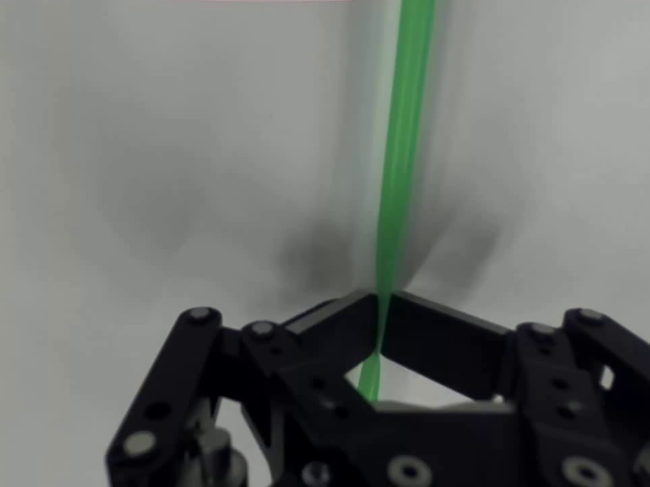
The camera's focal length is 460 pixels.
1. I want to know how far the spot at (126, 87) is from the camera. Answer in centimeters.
12.5
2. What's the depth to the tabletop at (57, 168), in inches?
5.3
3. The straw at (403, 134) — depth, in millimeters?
137
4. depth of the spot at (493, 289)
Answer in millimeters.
165
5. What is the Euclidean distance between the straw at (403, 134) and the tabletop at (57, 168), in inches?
4.1
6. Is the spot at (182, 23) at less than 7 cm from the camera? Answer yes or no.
No.
